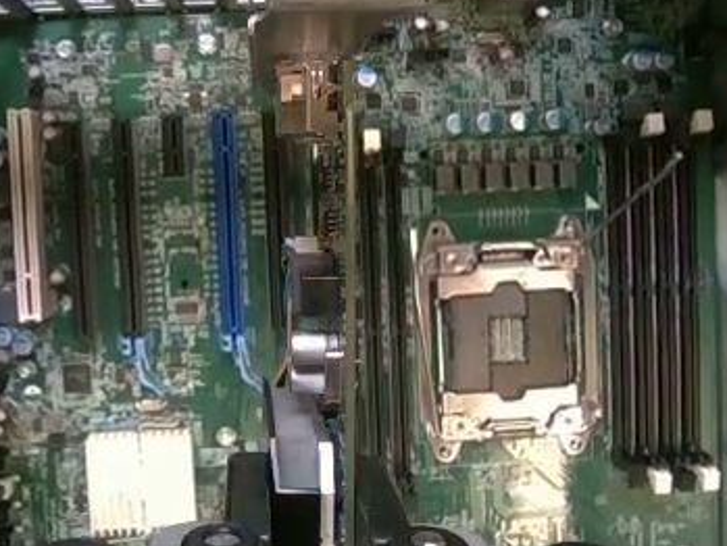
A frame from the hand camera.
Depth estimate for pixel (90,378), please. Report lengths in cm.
33

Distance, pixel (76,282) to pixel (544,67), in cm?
21

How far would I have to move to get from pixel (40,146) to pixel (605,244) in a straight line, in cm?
24

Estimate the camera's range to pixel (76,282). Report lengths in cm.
32

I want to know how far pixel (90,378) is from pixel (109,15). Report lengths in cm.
15

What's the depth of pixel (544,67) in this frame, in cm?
35

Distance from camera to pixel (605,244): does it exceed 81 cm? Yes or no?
no

